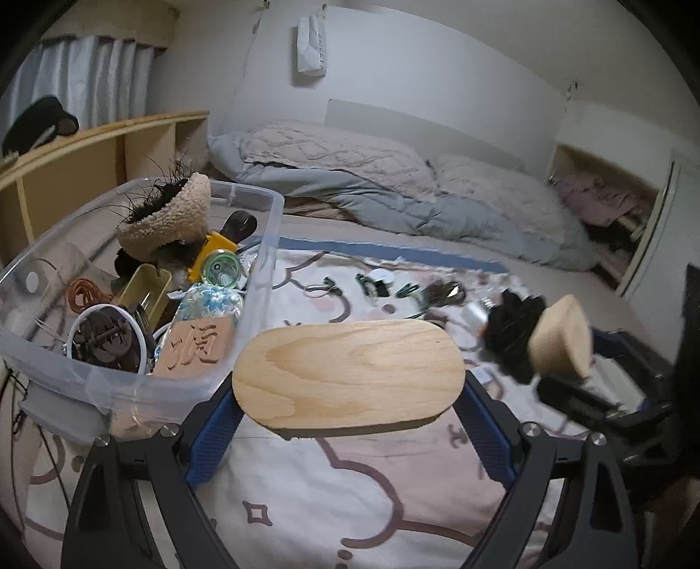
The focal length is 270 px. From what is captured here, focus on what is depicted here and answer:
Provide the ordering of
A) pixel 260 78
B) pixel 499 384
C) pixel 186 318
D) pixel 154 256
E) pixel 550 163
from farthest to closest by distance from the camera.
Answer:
pixel 550 163 → pixel 260 78 → pixel 499 384 → pixel 154 256 → pixel 186 318

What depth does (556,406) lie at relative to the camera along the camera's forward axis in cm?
10.2

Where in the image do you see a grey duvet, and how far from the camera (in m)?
[394,206], 0.825 m

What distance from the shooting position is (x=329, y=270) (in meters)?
0.554

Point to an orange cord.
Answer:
(85, 293)

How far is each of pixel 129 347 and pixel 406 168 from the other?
2.980ft

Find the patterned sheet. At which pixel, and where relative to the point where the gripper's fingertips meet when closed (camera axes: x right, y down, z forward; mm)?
(350,504), offset (3, 171, 85)

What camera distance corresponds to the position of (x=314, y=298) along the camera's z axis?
1.613 ft

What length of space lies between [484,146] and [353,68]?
78.8 cm

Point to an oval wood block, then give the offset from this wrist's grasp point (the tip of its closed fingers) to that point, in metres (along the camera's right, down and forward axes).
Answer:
(348, 377), offset (0.001, -0.007, -0.035)

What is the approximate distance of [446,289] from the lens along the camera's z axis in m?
0.551

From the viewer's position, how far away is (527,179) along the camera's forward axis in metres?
1.002

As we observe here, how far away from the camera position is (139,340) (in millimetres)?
170

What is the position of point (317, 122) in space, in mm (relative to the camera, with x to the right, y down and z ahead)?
(-136, -812, 1033)

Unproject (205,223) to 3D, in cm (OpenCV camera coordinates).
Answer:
(-18.2, -9.8, 30.1)

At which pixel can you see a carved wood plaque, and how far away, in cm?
(195, 350), 19.0 cm

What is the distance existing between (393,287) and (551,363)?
17.81 inches

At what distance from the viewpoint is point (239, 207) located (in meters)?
0.385

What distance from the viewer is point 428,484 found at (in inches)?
9.50

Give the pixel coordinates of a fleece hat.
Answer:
[169, 219]

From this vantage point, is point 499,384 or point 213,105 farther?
point 213,105

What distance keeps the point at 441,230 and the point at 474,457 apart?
757 mm

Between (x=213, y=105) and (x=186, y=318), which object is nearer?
(x=186, y=318)
